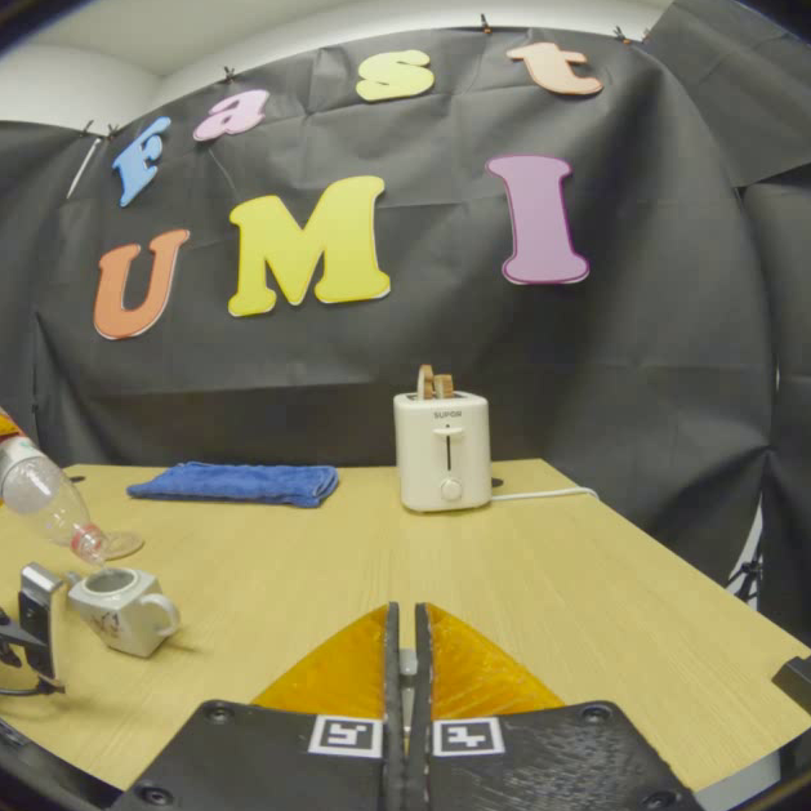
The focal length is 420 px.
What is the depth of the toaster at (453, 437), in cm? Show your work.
Physical size ≈ 12.9 cm
Edge pixels: (396, 441), (490, 435)
Apparent size = √((490 − 396)² + (441 − 435)²) = 94 px
Distance from the camera = focal length × physical size ÷ apparent size = 420 × 12.9 ÷ 94 = 57.6 cm
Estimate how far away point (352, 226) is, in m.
0.759
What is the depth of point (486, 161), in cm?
65.4
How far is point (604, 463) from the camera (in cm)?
75.9
